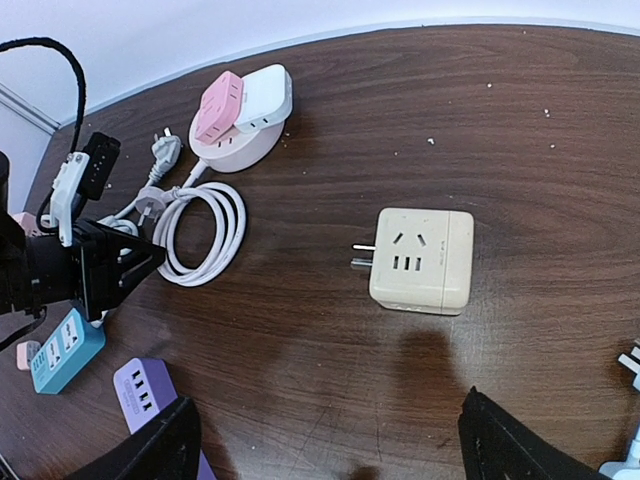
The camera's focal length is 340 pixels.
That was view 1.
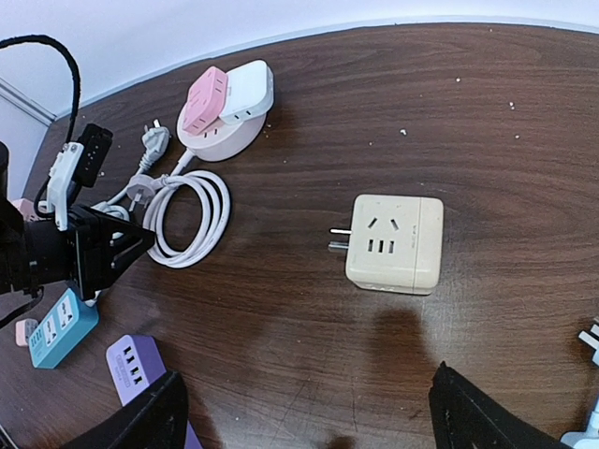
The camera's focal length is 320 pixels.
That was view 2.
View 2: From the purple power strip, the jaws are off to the right as seen in the photo.
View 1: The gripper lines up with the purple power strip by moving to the left.
